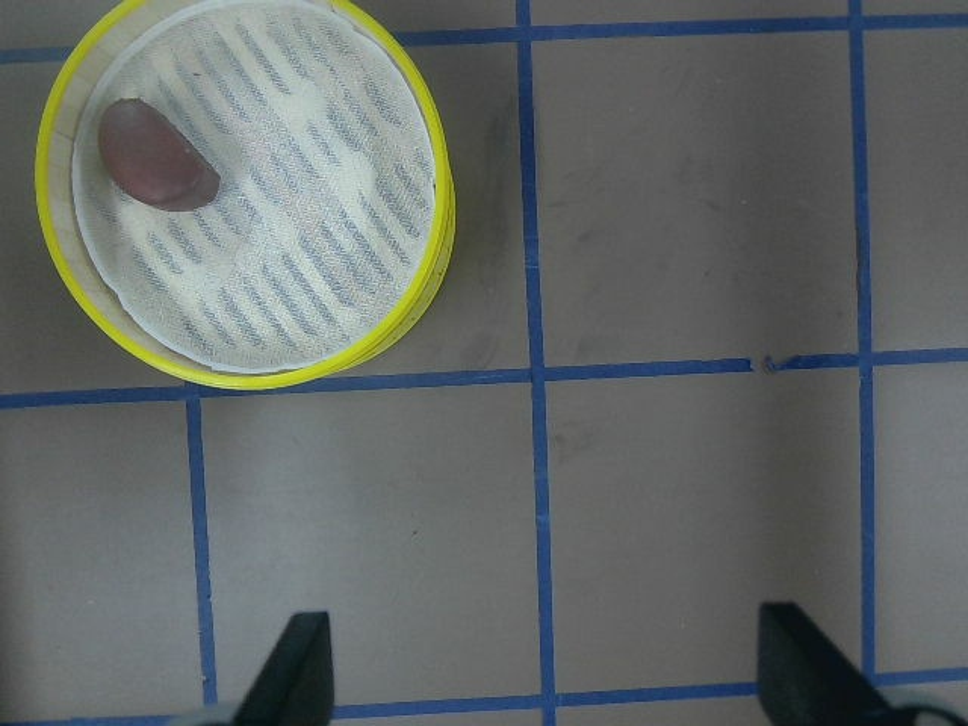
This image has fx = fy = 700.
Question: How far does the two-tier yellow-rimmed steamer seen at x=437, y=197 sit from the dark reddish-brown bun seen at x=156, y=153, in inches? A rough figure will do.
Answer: 6

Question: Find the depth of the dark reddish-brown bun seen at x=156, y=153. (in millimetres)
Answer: 363

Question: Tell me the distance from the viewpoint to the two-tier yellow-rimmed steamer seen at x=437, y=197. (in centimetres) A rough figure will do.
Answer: 37

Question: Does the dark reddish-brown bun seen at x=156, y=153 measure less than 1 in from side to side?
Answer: No.

